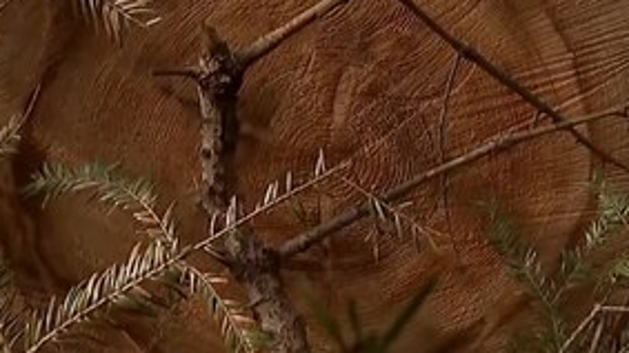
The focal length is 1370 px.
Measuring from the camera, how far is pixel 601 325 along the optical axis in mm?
2174

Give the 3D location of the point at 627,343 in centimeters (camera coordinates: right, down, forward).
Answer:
(51, 27, 221)

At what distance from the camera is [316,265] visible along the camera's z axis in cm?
252

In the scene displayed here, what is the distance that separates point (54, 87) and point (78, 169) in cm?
23

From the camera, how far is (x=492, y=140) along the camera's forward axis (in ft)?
7.67

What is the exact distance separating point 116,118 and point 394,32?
1.72 feet

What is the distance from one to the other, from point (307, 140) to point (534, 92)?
0.42 metres

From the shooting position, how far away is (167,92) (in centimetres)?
246

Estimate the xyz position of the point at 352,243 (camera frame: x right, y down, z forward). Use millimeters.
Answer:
(69, 122, 2507)

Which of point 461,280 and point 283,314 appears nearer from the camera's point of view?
point 283,314

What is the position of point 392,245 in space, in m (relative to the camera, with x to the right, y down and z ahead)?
(0.14, 0.13, 2.51)

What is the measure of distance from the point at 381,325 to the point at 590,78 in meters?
0.59

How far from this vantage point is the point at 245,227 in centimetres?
214

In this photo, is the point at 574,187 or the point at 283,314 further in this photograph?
the point at 574,187

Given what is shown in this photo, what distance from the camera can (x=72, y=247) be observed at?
8.33 ft

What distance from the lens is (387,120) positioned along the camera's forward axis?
2461mm

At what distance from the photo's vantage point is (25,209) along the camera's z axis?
251 centimetres

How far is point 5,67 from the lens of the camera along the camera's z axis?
2.43m

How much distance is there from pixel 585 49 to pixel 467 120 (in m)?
0.25

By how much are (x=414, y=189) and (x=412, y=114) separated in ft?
0.45

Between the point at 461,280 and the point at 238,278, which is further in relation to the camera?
the point at 461,280
